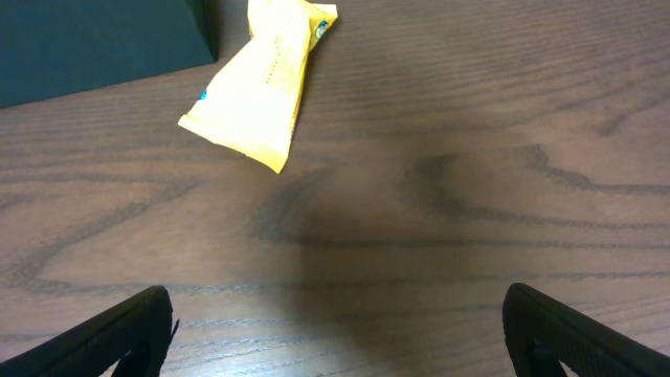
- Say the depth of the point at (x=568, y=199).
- 20.6 cm
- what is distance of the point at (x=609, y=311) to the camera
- 18.6 cm
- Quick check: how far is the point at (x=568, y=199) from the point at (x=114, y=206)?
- 27.7 cm
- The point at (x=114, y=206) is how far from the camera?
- 20.5 cm
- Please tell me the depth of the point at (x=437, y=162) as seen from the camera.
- 21.4 cm
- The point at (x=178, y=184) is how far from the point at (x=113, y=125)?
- 6.4 cm
